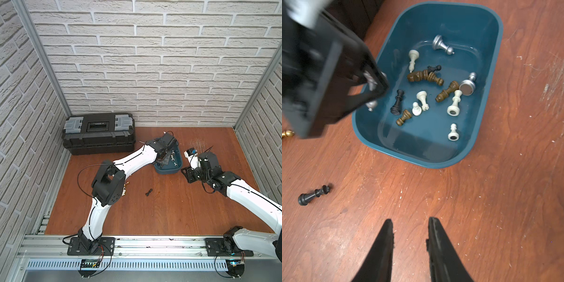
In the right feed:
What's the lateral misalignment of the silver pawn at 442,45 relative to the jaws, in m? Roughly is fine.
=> right: 0.05m
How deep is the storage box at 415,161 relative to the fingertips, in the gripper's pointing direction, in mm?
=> approximately 88mm
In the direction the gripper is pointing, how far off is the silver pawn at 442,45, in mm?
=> approximately 268mm
